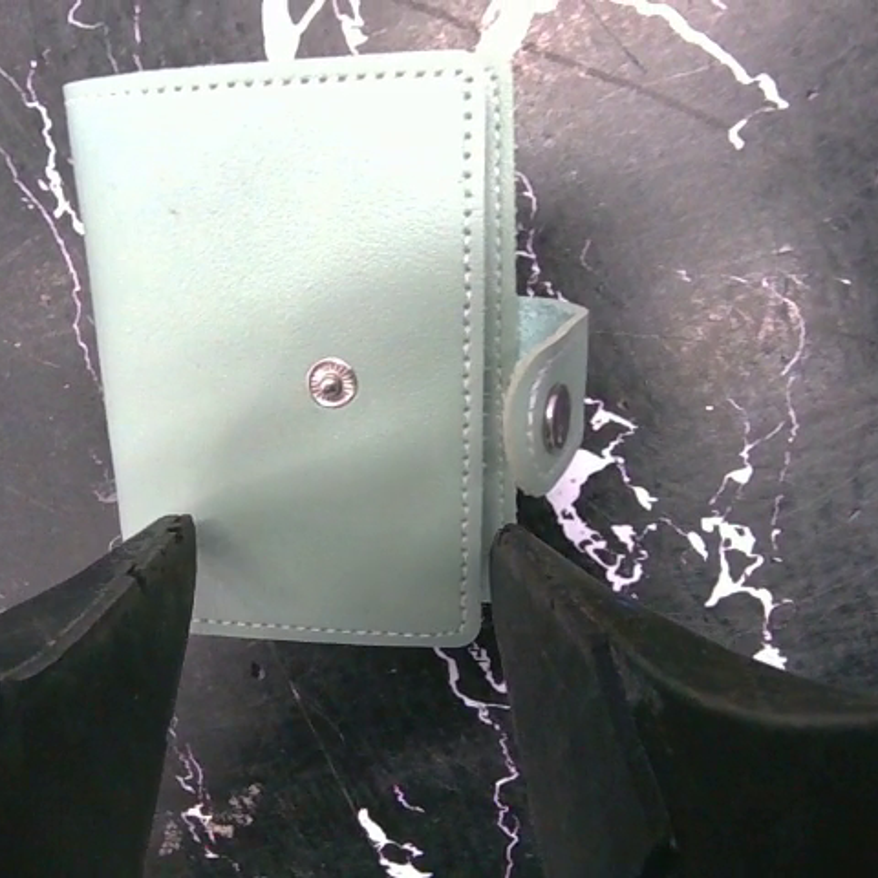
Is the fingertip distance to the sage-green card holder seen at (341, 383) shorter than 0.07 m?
yep
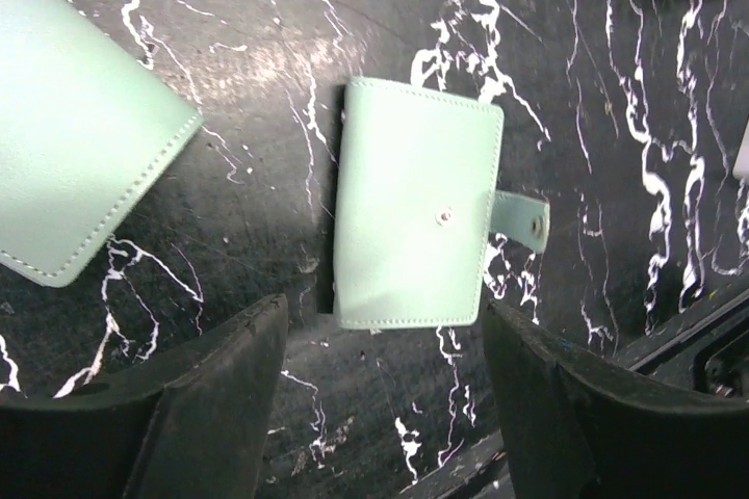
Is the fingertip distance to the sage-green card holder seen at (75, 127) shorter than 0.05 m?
nope
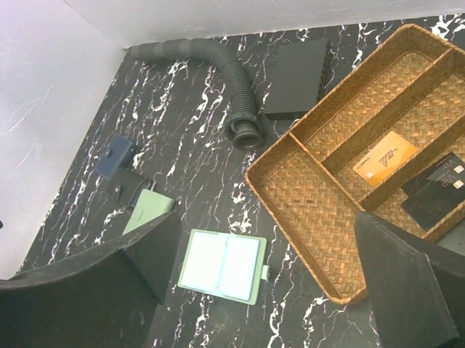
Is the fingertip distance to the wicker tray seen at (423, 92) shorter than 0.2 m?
nope
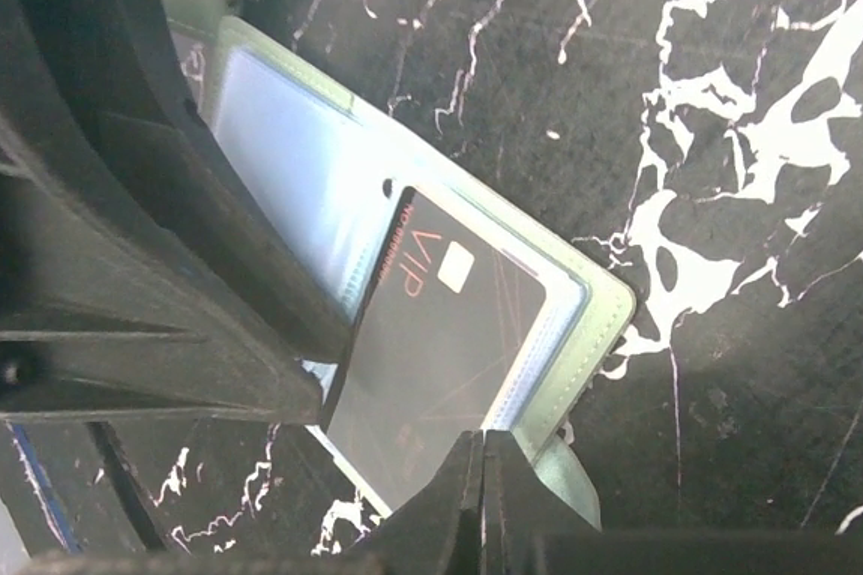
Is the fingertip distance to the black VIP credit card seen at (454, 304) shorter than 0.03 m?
nope
